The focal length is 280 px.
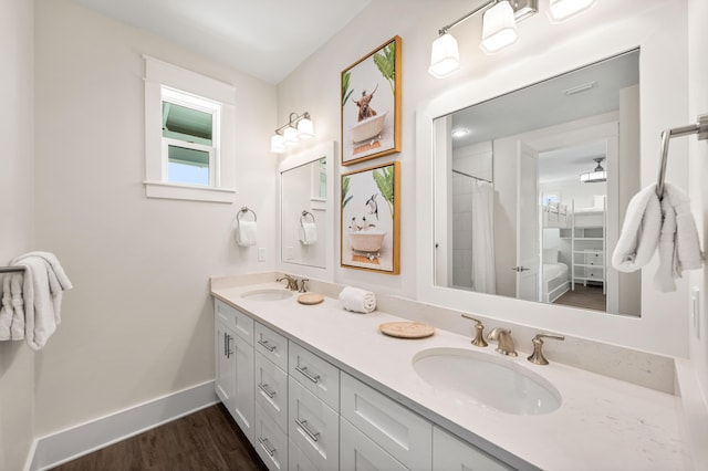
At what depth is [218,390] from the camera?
208cm

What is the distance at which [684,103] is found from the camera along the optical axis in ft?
2.54

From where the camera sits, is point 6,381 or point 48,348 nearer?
point 6,381

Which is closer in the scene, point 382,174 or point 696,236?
point 696,236

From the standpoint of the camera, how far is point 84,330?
66.3 inches

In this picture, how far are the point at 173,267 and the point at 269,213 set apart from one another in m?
0.84

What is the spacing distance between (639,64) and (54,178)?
2.64m

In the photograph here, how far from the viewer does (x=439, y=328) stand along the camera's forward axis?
1.29 metres

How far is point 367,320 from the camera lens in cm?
144

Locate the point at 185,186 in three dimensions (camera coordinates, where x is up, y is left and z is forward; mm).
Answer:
(351, 1202, 2020)

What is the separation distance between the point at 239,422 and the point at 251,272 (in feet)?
3.50

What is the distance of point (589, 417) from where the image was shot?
0.68 m

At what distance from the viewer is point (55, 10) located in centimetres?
160

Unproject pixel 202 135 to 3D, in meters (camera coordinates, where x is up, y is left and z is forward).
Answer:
(0.80, 1.21, 2.27)

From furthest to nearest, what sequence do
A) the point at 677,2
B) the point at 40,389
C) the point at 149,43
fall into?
1. the point at 149,43
2. the point at 40,389
3. the point at 677,2

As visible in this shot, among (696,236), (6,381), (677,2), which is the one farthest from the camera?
(6,381)

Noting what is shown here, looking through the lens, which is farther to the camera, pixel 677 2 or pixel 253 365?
pixel 253 365

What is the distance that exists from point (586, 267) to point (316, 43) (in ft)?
6.86

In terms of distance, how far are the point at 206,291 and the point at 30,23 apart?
5.75 ft

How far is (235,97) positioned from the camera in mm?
2279

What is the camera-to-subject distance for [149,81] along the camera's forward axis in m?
1.88

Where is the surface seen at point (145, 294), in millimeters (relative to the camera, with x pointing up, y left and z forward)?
(-394, 1388, 1887)

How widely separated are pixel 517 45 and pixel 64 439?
9.78 feet
